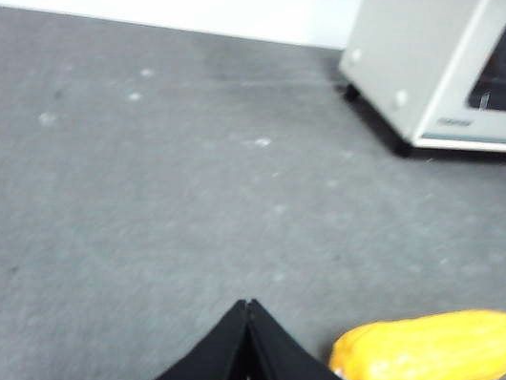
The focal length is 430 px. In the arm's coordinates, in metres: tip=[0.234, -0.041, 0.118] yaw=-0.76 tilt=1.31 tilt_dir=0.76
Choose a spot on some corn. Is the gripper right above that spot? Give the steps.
Corn: pixel (451, 352)
Spot straight below the gripper: below the image
Gap right in the image ≈ 0.117 m
Gap up in the image ≈ 0.060 m
Image right, in the arm's axes = (cos(yaw), sin(yaw)) = (cos(-0.76), sin(-0.76)) = (0.725, -0.689)
Image up, in the arm's axes = (-sin(yaw), cos(yaw)) = (0.689, 0.725)
Move = gap right * image right + gap up * image up = 0.117 * (0.725, -0.689) + 0.060 * (0.689, 0.725) = (0.126, -0.037) m
New position = tip + move = (0.234, -0.041) + (0.126, -0.037) = (0.360, -0.078) m
Distance to move = sqrt(0.126^2 + (-0.037)^2) = 0.131 m
Lined up (within 0.02 m)? 0.131 >= 0.02, so no
